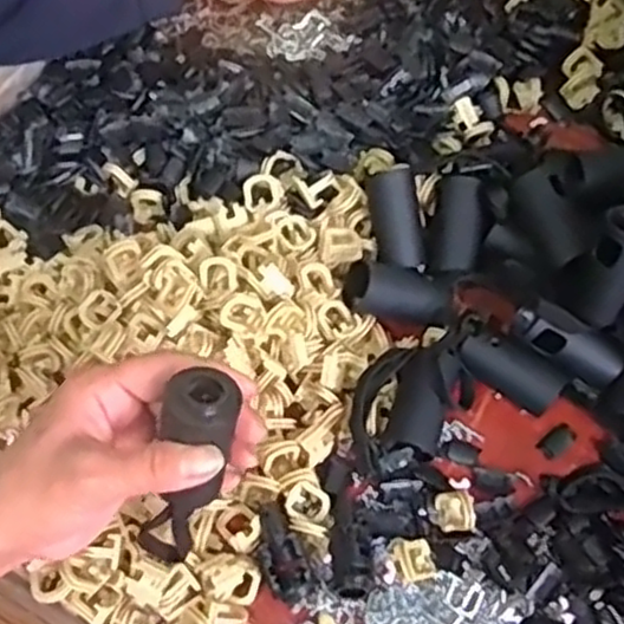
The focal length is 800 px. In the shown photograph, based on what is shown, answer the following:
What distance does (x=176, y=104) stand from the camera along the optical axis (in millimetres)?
531

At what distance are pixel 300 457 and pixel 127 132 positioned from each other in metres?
0.242

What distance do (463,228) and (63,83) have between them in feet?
0.944

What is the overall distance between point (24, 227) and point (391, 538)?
30.1cm

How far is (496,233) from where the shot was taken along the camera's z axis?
50.4 cm

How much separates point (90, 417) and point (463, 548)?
231 millimetres

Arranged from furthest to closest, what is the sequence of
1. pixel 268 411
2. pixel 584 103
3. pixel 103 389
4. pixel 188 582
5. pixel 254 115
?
pixel 584 103, pixel 254 115, pixel 268 411, pixel 188 582, pixel 103 389

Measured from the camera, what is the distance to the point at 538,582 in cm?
43.2

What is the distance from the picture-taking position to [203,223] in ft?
1.641

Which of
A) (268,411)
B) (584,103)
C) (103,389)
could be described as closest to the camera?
(103,389)

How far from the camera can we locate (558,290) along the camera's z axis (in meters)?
0.473

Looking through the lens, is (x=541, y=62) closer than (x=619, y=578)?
No

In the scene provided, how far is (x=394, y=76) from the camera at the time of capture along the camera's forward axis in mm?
556

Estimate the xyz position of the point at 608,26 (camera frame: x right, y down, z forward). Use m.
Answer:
(0.211, -0.203, 0.608)

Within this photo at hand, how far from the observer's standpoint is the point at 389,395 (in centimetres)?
46.9

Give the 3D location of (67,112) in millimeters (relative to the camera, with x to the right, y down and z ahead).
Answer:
(-165, -133, 536)

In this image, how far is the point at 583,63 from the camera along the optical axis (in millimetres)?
587

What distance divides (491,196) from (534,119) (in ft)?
0.368

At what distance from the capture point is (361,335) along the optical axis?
1.574 ft

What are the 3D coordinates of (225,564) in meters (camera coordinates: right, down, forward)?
(-0.047, 0.135, 0.415)

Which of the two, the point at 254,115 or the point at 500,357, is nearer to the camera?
the point at 500,357

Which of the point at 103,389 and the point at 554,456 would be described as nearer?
the point at 103,389

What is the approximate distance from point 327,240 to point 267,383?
3.86 inches
